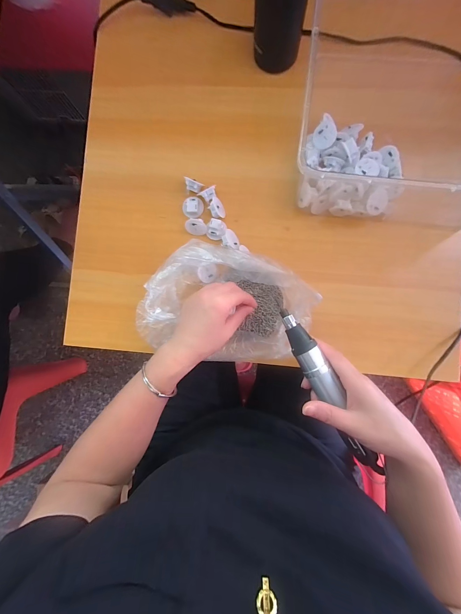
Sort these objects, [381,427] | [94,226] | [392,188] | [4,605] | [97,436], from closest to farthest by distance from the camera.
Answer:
[4,605] < [381,427] < [97,436] < [392,188] < [94,226]

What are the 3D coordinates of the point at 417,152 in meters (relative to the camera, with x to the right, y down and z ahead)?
(0.311, -0.258, 0.431)

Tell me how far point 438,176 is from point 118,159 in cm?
52.0

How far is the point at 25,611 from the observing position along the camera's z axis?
0.522ft

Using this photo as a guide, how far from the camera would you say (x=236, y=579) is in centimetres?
18.4

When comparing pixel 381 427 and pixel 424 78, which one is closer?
pixel 381 427

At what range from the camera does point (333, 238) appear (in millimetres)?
406

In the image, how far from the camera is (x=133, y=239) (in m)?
0.42

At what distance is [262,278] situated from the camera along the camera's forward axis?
0.36 m

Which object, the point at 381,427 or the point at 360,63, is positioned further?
the point at 360,63

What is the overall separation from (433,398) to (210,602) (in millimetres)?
861

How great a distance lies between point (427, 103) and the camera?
1.371 feet

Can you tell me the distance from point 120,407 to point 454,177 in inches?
22.93

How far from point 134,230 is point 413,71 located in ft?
1.71

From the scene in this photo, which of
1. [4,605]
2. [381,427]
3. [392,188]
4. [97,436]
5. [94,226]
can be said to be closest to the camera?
[4,605]

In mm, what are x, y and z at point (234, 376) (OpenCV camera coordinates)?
(9, 144, 531)

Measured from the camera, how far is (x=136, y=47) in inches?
17.74

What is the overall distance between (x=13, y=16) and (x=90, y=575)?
1.08m

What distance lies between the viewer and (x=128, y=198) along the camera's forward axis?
1.421 feet

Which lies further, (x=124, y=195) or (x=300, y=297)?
(x=124, y=195)

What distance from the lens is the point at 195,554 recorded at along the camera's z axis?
7.51 inches

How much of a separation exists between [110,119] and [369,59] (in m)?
0.44

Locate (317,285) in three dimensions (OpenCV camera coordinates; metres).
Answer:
(0.136, -0.033, 0.403)
